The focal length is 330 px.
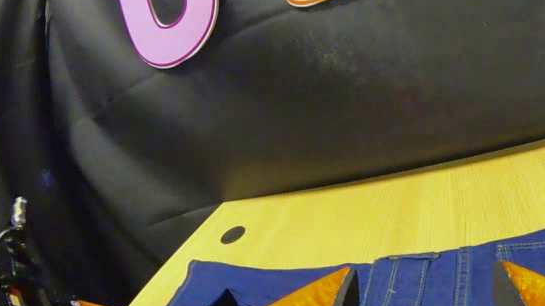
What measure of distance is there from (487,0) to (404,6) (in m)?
0.116

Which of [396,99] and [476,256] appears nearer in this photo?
[476,256]

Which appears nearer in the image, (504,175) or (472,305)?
(472,305)

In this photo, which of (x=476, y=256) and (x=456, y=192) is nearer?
(x=476, y=256)

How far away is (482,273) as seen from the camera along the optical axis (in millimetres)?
217

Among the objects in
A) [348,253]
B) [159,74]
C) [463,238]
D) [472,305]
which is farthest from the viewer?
[159,74]

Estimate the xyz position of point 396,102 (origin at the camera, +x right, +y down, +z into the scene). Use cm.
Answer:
(18.0, -8.5, 43.6)

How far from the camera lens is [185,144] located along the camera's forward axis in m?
0.670

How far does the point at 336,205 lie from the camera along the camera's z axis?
1.725ft

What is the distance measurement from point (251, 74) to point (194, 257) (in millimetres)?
397

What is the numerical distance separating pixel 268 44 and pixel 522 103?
1.310 ft

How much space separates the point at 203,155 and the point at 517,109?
1.952 ft

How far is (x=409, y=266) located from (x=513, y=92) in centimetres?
31.7

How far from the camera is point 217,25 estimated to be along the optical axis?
18.93 inches

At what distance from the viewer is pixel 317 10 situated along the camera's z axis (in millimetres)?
411

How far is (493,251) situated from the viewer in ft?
0.762

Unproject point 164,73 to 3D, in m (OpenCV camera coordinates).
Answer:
(-0.224, -0.159, 0.580)

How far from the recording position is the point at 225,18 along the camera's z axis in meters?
0.470

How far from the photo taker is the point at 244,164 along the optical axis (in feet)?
2.105

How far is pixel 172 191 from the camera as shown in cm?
81.0

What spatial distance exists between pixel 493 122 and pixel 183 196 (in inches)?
28.40

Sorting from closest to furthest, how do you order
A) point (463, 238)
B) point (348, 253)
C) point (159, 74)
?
point (463, 238) < point (348, 253) < point (159, 74)

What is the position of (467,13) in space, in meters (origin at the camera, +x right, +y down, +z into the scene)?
(0.240, -0.215, 0.325)
